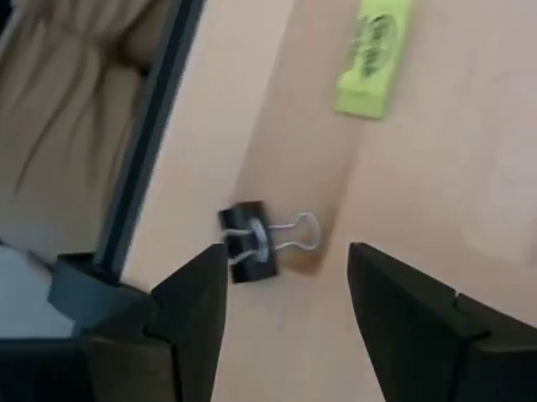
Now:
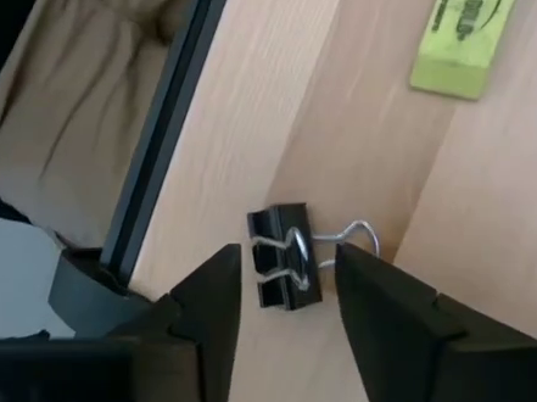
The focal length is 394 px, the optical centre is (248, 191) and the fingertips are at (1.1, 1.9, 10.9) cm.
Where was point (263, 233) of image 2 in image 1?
[231, 225]
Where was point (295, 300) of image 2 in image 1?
[257, 275]
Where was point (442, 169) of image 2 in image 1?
[361, 169]
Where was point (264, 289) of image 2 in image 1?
[234, 269]
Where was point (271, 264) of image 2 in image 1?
[238, 249]
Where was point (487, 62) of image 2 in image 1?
[386, 93]
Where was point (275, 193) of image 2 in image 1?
[238, 194]
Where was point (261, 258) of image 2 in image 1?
[231, 246]
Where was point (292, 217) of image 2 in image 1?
[252, 212]
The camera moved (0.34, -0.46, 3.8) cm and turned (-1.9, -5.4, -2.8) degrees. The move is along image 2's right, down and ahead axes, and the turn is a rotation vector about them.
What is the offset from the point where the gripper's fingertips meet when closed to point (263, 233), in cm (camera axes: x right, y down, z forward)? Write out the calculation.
In image 1: (231, 225)
Lens distortion: small
Corrected for the turn = (231, 225) rotated by (1.9, 5.4, 2.8) degrees = (267, 212)
Parallax in y = 212 - 233 = -21 px
Pixels from centre = 212 - 191 = 21 px
Depth = (focal length × move down - pixels from centre × move ahead) / parallax = (394 × (-0.46) - 21 × 3.8) / (-21) = (-181.24 - 79.8) / (-21) = -261.04 / (-21) = 12.4 cm
Right of the camera = (x - centre x) × depth / focal length = (263 - 248) × 12.4 / 394 = 0.5 cm
Down from the camera = (y - centre y) × depth / focal length = (233 - 191) × 12.4 / 394 = 1.3 cm
Offset = (right, down, depth) - fingertips = (0.5, 1.3, 12.4) - (1.1, 1.9, 10.9) = (-0.6, -0.6, 1.5) cm
If I closed now, would that point be between the fingertips? no
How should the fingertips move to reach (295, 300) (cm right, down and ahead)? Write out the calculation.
In image 1: (257, 275)
Lens distortion: small
Corrected for the turn = (257, 275) rotated by (1.9, 5.4, 2.8) degrees = (290, 263)
Parallax in y = 263 - 300 = -37 px
Pixels from centre = 263 - 191 = 72 px
Depth = (focal length × move down - pixels from centre × move ahead) / parallax = (394 × (-0.46) - 72 × 3.8) / (-37) = (-181.24 - 273.6) / (-37) = -454.84 / (-37) = 12.3 cm
Right of the camera = (x - centre x) × depth / focal length = (295 - 248) × 12.3 / 394 = 1.5 cm
Down from the camera = (y - centre y) × depth / focal length = (300 - 191) × 12.3 / 394 = 3.4 cm
Offset = (right, down, depth) - fingertips = (1.5, 3.4, 12.3) - (1.1, 1.9, 10.9) = (0.4, 1.5, 1.4) cm
If I closed now, would that point be between the fingertips? no
